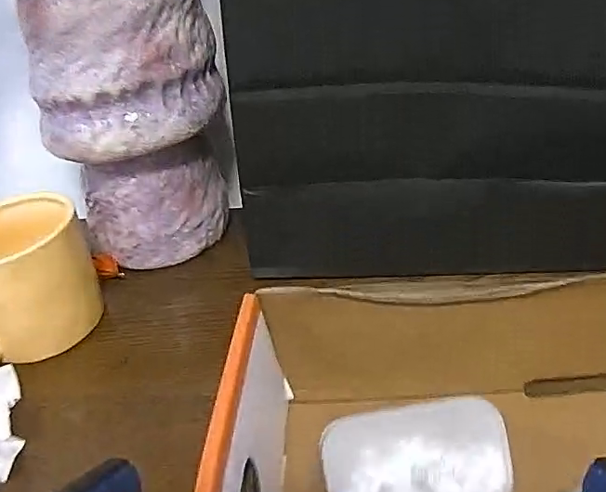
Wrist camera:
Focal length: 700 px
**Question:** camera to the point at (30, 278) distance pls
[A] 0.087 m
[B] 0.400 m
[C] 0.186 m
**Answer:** [B] 0.400 m

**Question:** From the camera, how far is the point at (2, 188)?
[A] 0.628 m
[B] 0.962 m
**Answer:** [A] 0.628 m

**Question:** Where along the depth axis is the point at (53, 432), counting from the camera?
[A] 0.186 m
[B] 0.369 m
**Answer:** [B] 0.369 m

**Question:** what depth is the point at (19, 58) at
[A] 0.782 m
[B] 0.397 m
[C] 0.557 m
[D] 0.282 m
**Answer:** [C] 0.557 m

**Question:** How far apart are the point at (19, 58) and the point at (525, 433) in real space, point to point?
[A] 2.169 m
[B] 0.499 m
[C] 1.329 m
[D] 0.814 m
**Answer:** [B] 0.499 m

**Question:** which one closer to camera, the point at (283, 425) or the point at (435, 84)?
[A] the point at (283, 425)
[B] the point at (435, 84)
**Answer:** [A] the point at (283, 425)

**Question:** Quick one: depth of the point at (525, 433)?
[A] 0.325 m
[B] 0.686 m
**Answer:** [A] 0.325 m

